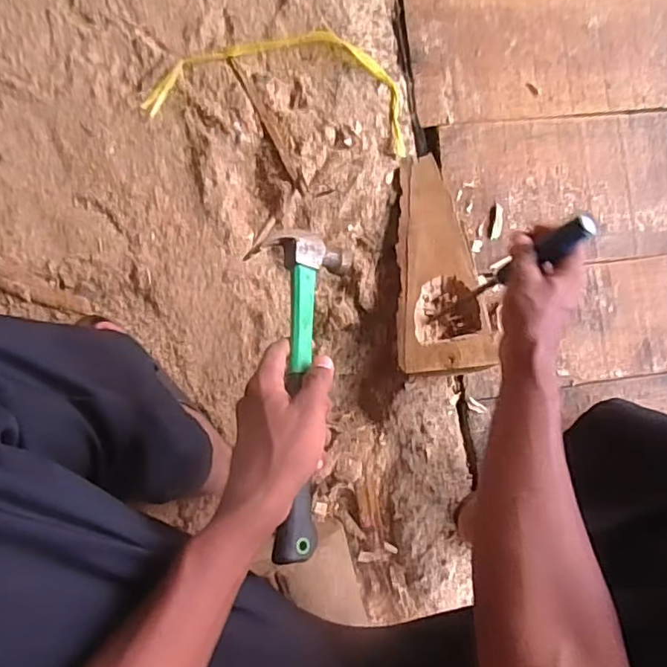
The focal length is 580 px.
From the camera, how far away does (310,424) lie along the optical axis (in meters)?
0.395

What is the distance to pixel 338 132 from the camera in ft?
2.376

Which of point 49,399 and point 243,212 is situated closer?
point 49,399

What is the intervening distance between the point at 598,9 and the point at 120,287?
701 millimetres

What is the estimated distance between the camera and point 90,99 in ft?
2.393

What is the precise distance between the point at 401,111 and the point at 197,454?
1.569ft

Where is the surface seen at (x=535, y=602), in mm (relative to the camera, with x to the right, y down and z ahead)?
(122, 163, 332)

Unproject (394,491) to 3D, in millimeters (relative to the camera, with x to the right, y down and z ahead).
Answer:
(76, 197, 690)

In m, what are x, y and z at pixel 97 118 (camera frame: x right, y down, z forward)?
(-0.284, -0.256, 0.728)

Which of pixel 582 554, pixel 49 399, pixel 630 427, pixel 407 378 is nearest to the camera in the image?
pixel 582 554

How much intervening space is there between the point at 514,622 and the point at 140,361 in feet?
1.457

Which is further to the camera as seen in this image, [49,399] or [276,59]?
[276,59]

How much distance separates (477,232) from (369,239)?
13.4cm

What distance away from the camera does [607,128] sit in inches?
29.24

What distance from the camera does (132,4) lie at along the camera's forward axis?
2.422 ft

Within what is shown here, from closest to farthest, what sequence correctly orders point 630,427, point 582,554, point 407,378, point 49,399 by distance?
point 582,554 < point 49,399 < point 630,427 < point 407,378

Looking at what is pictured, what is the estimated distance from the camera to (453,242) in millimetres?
685

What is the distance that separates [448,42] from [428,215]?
22.4cm

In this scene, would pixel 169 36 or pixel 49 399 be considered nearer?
pixel 49 399

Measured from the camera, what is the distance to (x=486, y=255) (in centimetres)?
71.2

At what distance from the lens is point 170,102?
728 millimetres

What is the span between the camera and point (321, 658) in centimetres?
38.6

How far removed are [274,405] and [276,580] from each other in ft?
0.682
